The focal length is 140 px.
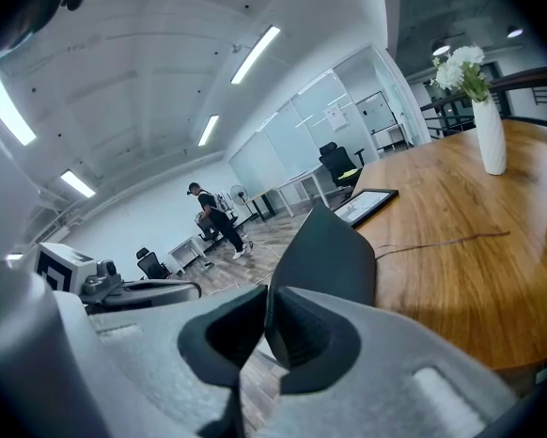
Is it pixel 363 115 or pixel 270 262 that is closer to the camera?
pixel 270 262

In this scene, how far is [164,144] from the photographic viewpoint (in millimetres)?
3370

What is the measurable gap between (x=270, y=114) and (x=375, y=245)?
3.92 m

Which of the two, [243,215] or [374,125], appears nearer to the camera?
[374,125]

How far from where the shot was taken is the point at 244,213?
199.85 inches

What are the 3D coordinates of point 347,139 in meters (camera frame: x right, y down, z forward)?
(1.484, -1.585, 2.448)

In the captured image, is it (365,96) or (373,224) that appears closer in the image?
(373,224)

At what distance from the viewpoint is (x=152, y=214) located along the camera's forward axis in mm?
3417

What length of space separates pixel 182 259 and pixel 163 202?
1.83 meters

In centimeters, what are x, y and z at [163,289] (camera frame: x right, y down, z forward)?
(-12.2, 7.9, 12.5)

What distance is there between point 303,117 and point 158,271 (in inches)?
191.66

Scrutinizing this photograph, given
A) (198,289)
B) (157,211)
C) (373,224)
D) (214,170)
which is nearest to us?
(198,289)

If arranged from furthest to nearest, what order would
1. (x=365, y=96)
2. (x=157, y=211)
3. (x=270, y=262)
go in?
(x=157, y=211), (x=365, y=96), (x=270, y=262)

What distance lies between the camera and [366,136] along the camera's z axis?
7.264 ft

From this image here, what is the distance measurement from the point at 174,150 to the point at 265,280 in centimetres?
452.5

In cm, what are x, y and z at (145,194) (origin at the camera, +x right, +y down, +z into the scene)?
(-383.6, -73.2, 335.1)

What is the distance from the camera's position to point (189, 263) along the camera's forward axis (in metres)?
3.80

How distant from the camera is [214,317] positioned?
0.06 meters

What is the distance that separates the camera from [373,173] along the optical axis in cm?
60.1

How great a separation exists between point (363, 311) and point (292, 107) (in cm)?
371.2

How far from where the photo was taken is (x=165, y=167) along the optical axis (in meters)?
3.52

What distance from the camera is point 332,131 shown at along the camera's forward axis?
2533 millimetres

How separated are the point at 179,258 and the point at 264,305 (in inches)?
181.88
